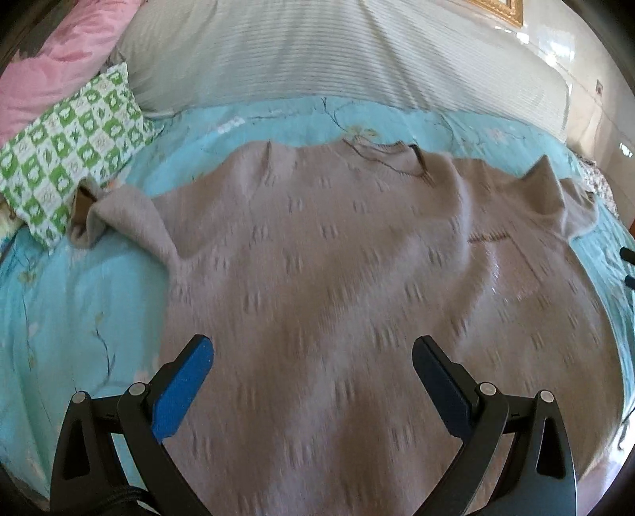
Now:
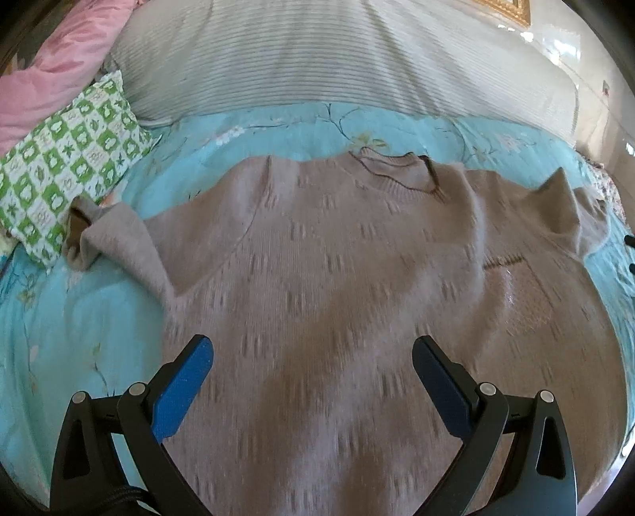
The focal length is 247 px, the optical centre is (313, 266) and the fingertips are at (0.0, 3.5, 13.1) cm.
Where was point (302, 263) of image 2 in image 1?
[299, 231]
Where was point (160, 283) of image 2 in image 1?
[166, 250]
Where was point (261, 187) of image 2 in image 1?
[261, 167]
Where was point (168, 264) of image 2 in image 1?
[174, 234]
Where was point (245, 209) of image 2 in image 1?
[247, 186]
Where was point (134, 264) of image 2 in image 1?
[142, 232]
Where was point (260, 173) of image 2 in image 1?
[261, 156]
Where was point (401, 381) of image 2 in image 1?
[393, 334]
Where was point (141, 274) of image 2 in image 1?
[149, 242]
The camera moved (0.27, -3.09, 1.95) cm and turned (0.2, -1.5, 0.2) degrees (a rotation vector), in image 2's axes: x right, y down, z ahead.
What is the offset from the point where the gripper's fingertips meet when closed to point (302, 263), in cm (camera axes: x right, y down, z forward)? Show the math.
Same point in image 1: (299, 231)
Lens distortion: small
With the camera's turn undone = (299, 231) rotated by (-0.2, 1.5, -0.2) degrees = (305, 232)
Disparity in y = 232 − 263 = -31 px
Pixels from centre = 232 − 266 = -34 px
Depth = (focal length × move down − pixels from centre × move ahead) ÷ disparity = (247 × (-3.09) − (-34) × 1.95) ÷ (-31) = (-763.23 − (-66.3)) ÷ (-31) = -696.93 ÷ (-31) = 22.5 cm
Right of the camera = (x − centre x) × depth ÷ focal length = (302 − 313) × 22.5 ÷ 247 = -1.0 cm
Down from the camera = (y − centre y) × depth ÷ focal length = (263 − 266) × 22.5 ÷ 247 = -0.3 cm
From the fingertips = (right, down, depth) − fingertips = (-1.0, -0.3, 22.5) − (0.0, 3.5, 13.1) = (-1.0, -3.8, 9.4) cm
Between the fingers? no
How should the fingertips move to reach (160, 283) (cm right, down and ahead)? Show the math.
Same point in image 1: (166, 250)
Lens distortion: too large to triangulate
Depth by eye ≈ 19.5 cm
Right of the camera ≈ -14.0 cm
Down from the camera ≈ 1.6 cm
From the fingertips = (right, down, depth) − fingertips = (-14.0, 1.6, 19.5) − (0.0, 3.5, 13.1) = (-14.0, -1.9, 6.4) cm
Between the fingers? no
